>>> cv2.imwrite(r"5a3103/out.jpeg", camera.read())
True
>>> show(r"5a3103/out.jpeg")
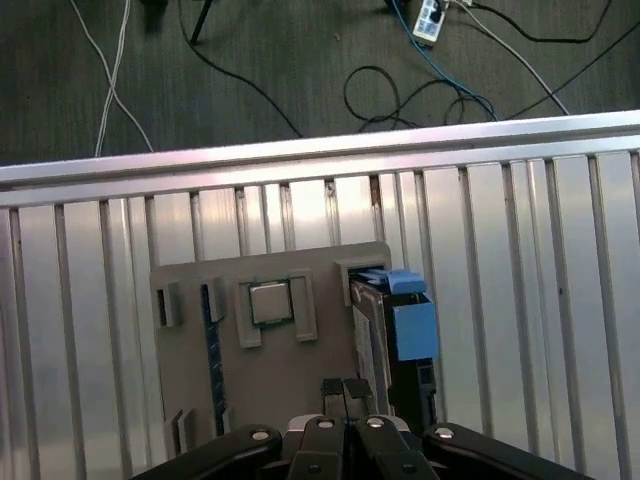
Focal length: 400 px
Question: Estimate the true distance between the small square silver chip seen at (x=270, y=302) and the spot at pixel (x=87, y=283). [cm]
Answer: Roughly 16.5 centimetres.

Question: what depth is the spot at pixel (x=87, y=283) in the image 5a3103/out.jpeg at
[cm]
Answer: It's about 34.7 centimetres away.

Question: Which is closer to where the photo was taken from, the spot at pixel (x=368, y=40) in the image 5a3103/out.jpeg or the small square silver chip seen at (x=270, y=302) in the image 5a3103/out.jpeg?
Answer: The small square silver chip seen at (x=270, y=302) in the image 5a3103/out.jpeg is nearer.

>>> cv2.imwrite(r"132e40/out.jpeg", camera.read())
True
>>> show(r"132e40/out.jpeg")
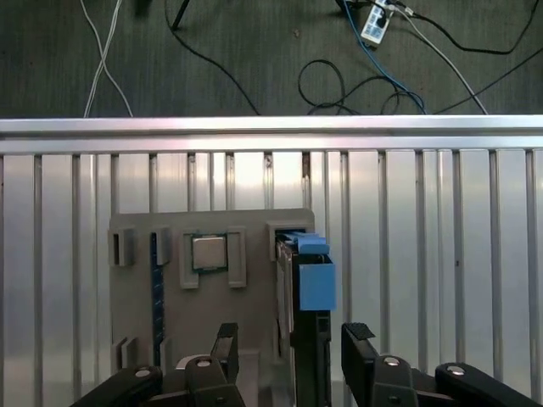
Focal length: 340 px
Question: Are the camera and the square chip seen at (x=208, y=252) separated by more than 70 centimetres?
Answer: no

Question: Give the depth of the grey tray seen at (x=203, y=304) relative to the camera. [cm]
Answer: Estimated at 33.8 centimetres.

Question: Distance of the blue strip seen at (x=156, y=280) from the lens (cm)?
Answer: Maybe 32.2 centimetres.

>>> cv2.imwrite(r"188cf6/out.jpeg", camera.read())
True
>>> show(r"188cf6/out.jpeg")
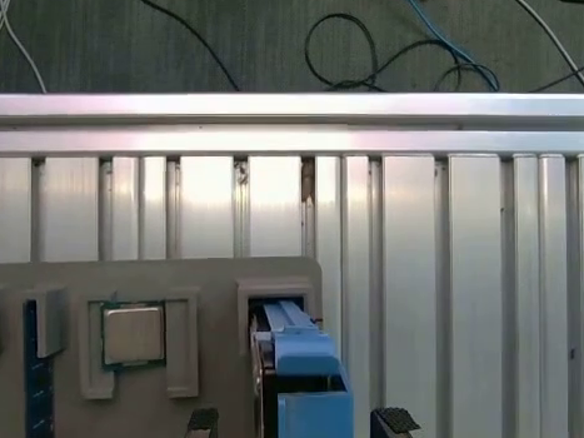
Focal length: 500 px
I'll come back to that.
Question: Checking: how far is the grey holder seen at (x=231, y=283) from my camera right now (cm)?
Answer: 28.0 centimetres.

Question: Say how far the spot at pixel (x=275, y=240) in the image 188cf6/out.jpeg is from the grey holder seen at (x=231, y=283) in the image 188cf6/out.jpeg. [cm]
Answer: Around 3.6 centimetres, point to point.

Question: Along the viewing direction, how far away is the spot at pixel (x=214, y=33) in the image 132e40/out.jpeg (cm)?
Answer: Its depth is about 119.7 centimetres.

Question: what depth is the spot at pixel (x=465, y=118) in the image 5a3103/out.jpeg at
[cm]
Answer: Depth: 120.4 centimetres.

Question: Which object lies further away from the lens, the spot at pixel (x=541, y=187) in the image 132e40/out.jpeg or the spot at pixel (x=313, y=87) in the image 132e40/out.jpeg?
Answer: The spot at pixel (x=313, y=87) in the image 132e40/out.jpeg is further.

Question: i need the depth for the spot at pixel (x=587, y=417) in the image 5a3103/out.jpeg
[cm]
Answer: Around 35.1 centimetres.

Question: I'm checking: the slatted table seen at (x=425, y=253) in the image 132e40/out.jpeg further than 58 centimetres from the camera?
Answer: no

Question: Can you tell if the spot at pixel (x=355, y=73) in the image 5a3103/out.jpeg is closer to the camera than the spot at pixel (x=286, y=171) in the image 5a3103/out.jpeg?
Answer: no

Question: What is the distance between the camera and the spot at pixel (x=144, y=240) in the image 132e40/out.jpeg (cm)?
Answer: 33.9 centimetres or so.

